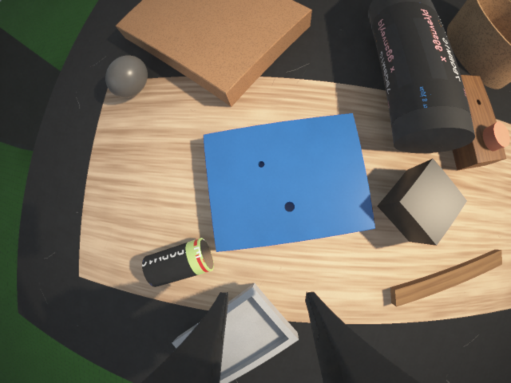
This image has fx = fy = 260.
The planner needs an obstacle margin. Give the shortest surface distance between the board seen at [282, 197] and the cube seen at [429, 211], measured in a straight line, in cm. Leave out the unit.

1.0

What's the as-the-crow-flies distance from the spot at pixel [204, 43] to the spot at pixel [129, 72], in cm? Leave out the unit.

6.9

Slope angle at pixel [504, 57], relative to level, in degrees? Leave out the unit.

90

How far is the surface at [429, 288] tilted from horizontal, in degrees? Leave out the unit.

0

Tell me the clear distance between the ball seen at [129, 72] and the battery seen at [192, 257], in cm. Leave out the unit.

13.9

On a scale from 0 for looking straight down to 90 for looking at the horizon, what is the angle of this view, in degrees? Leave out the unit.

9

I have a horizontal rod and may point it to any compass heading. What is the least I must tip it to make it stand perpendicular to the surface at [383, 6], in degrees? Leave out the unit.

31

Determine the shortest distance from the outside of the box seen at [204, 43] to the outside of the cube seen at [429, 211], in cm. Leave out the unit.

14.4

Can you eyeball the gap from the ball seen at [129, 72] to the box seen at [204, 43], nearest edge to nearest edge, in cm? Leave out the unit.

1.5

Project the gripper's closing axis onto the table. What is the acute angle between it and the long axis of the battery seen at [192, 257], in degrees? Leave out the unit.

20

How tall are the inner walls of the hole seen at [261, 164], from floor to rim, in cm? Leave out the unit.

0.7

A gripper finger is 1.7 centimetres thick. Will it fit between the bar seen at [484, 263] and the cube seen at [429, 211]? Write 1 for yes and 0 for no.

1

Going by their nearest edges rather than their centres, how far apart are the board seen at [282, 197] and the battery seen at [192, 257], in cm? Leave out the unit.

0.8

